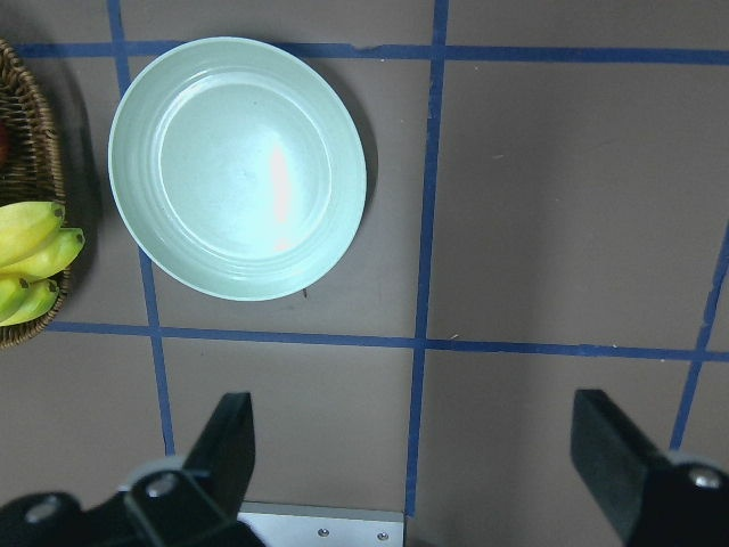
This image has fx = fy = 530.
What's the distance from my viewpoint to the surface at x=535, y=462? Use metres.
Roughly 0.504 m.
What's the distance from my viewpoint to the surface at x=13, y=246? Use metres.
Roughly 0.356 m.
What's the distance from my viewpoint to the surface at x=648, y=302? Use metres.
Roughly 0.441 m.
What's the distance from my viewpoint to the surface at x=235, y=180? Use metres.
Roughly 0.423 m.
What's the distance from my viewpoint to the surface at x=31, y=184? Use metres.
Roughly 0.430 m.
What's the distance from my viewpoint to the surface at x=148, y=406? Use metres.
Roughly 0.510 m.
